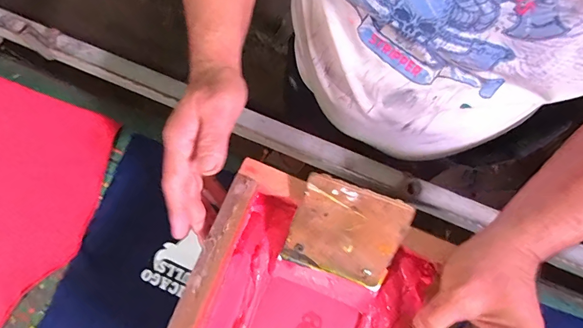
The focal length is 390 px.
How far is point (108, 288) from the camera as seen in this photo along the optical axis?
0.479 metres

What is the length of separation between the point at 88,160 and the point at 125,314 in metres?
0.204

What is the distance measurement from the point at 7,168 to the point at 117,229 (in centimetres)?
17.4

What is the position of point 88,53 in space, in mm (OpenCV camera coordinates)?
(-288, -157, 554)

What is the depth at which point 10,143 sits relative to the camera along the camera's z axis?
0.520 m

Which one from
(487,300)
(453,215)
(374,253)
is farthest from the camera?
(453,215)

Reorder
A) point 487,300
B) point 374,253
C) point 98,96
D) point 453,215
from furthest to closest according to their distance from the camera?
point 98,96
point 453,215
point 374,253
point 487,300

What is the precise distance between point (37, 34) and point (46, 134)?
0.129 metres

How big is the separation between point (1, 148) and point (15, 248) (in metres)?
0.134

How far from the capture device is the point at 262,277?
396 millimetres

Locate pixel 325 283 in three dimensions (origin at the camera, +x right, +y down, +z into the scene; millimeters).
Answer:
(35, 120, 394)

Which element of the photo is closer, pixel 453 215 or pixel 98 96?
pixel 453 215

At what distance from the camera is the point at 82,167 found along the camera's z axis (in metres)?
0.518

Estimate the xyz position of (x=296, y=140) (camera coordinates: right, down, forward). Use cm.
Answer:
(0.6, -3.2, 52.2)

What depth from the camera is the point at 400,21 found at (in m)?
0.319

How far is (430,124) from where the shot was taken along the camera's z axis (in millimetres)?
402

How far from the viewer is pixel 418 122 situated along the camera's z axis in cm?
40.3

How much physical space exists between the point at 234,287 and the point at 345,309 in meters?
0.115

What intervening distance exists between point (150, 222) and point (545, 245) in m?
0.428

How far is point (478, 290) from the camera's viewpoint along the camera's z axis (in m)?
0.325

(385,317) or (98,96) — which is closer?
(385,317)

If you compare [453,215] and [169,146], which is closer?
[169,146]

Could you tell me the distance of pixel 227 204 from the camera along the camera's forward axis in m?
0.374
